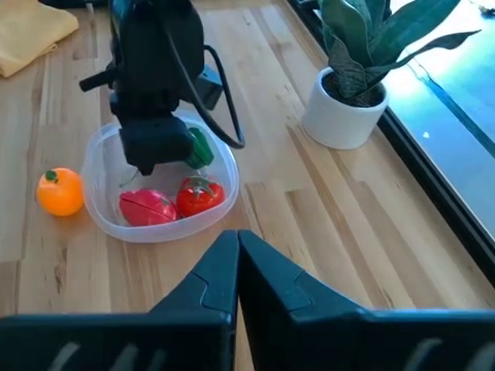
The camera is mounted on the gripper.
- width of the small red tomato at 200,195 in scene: 0.054 m
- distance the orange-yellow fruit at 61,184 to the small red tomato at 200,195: 0.156 m
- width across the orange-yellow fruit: 0.048 m
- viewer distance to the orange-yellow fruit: 0.372 m
